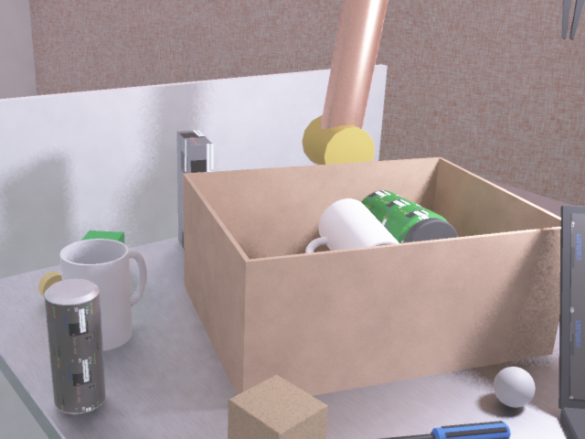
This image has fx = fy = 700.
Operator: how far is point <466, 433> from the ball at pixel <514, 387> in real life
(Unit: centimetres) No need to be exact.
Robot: From the ball at pixel <514, 387> to point <466, 433> it is 9 cm.
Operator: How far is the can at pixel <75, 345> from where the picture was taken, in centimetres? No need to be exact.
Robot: In this image, the depth of the can at pixel <75, 345> is roughly 69 cm.
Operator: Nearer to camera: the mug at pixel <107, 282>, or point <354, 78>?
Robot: Of the mug at pixel <107, 282> and point <354, 78>, the one in front from the camera's view is the mug at pixel <107, 282>.
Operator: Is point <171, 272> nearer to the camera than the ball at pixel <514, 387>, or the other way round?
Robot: From the camera's viewpoint, the closer of the ball at pixel <514, 387> and point <171, 272> is the ball at pixel <514, 387>.
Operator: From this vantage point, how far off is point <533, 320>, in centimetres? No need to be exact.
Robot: The distance from the camera to point <533, 320> comes out to 85 cm.
